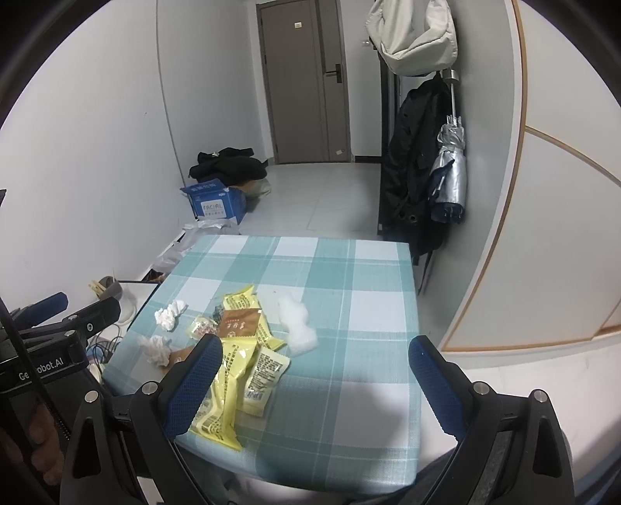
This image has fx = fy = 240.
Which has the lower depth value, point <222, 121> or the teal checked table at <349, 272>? The teal checked table at <349, 272>.
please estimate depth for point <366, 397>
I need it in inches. 8.8 in.
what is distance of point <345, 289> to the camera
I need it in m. 0.350 m.
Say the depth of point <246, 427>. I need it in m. 0.206 m.
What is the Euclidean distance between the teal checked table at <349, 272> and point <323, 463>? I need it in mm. 276 mm.
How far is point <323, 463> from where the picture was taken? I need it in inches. 6.8 in.
